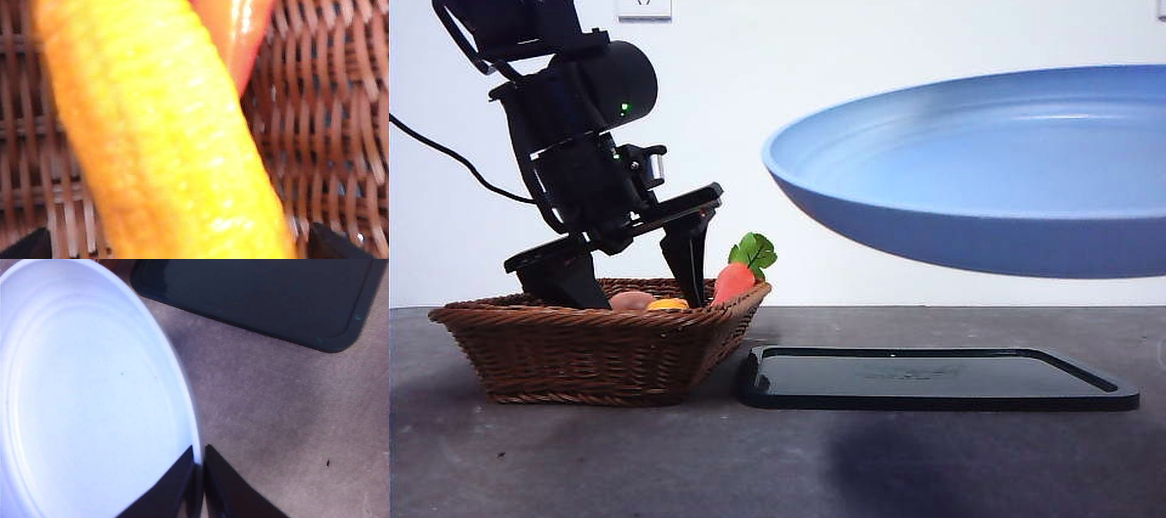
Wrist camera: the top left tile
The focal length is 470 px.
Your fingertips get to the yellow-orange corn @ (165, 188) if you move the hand 5 millimeters left, 18 millimeters up and 6 millimeters back.
